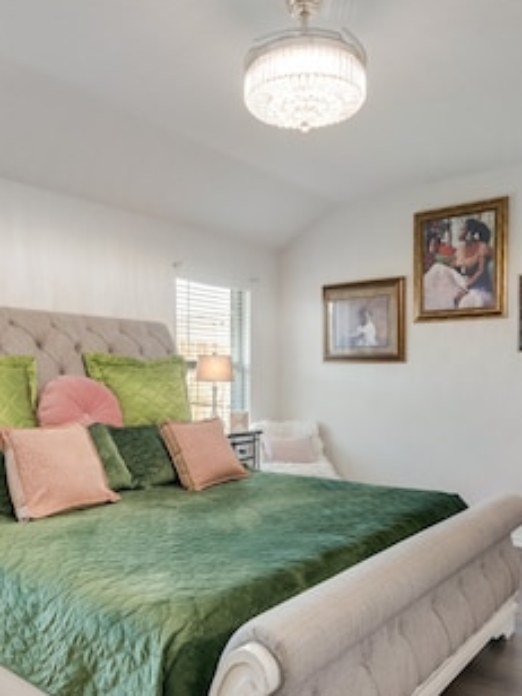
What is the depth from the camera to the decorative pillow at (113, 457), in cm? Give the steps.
Edges: (97, 423), (124, 490)
Actual size across the view ≈ 34.0 cm
Size in the image = √((124 − 97)² + (490 − 423)²) = 72 px
Focal length ≈ 600 px
Distance from the camera = focal length × actual size ÷ size in the image = 600 × 34.0 ÷ 72 = 283.3 cm
